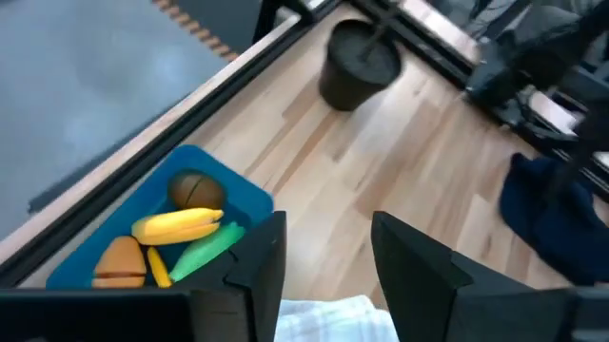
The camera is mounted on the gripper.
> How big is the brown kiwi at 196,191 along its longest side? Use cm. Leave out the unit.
6
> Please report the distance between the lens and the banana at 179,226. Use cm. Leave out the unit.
32
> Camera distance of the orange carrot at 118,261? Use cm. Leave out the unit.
30
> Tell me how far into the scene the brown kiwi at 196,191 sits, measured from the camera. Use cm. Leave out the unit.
34
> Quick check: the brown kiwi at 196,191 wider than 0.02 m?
Yep
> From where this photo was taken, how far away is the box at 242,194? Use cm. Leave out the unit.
36
